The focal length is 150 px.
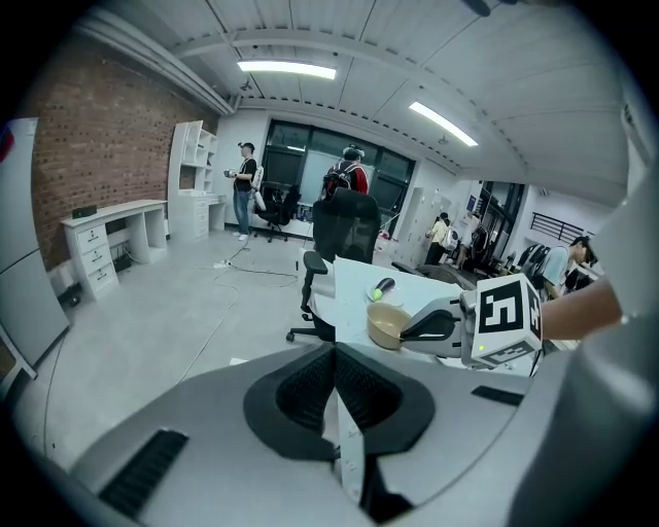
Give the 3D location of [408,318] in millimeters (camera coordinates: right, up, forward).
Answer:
(158, -109, 297)

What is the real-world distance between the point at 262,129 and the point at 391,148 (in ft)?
9.401

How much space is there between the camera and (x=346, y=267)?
60.4 cm

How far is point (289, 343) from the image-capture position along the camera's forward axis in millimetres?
1036

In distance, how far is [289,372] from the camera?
71 millimetres

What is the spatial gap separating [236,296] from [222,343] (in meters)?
0.517

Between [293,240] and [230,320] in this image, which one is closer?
[230,320]

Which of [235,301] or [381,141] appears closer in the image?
[235,301]

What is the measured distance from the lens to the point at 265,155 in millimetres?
2905

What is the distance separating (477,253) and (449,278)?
3556 mm

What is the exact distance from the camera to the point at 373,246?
43.68 inches

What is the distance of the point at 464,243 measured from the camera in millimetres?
3090

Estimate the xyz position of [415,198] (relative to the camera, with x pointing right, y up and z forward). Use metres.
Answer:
(1.846, 1.519, 3.060)

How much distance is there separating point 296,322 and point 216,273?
1103 mm

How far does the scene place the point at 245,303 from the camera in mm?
1263

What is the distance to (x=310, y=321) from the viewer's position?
1281mm

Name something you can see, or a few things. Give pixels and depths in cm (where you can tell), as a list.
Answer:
- pale grey floor [164, 309]
- white desk [108, 222]
- red brick wall [88, 144]
- black office chair [346, 231]: 102.4 cm

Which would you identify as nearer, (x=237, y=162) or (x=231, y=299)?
(x=231, y=299)
